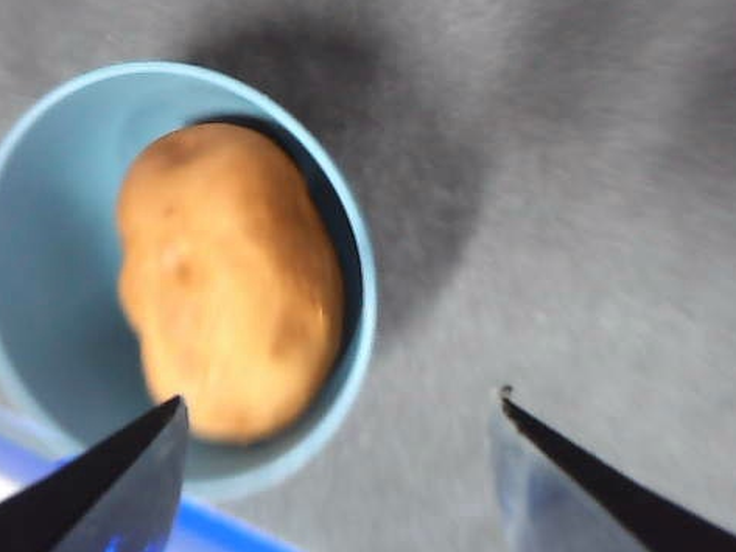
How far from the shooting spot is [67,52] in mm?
247

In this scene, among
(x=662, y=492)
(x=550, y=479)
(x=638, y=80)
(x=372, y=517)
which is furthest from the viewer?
(x=372, y=517)

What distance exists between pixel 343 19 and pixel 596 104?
83mm

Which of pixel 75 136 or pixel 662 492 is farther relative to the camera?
pixel 662 492

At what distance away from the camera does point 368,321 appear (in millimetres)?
185

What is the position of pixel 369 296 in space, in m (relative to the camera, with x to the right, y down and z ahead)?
(0.000, 0.005, 0.186)

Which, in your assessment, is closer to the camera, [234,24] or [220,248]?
[220,248]

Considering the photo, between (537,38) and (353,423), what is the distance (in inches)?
5.59

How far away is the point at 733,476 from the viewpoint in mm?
226

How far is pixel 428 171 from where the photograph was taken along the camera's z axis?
228 millimetres

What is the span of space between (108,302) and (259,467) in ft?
0.278

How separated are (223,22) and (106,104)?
0.056 meters

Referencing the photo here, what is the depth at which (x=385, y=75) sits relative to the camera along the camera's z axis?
0.739 feet

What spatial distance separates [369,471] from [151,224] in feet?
0.394

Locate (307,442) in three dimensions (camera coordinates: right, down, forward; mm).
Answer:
(-17, 46, 192)

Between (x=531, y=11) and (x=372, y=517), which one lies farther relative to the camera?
(x=372, y=517)

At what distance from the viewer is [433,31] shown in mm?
220

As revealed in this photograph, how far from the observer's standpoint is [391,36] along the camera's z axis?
0.730ft

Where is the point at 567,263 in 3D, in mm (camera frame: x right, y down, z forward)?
(63, -4, 224)

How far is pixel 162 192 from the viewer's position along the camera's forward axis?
19.6 cm

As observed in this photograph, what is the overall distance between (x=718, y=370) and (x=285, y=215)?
141mm

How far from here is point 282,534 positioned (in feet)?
0.875

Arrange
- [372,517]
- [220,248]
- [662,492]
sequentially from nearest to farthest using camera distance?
1. [220,248]
2. [662,492]
3. [372,517]
